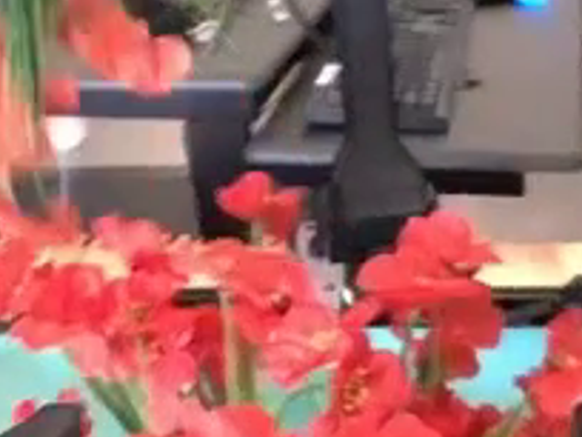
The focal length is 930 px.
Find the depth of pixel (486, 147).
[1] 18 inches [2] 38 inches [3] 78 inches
2
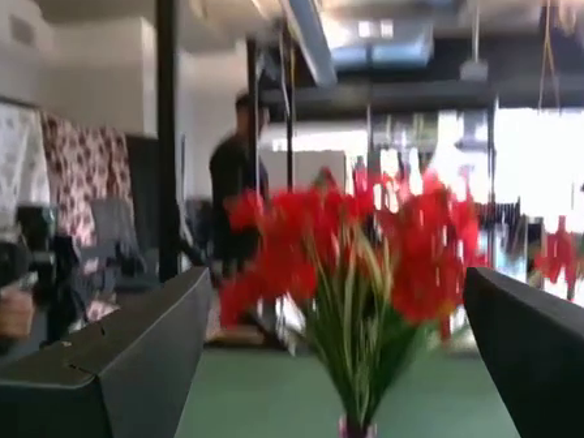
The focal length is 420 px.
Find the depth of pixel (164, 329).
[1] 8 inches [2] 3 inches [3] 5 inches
2
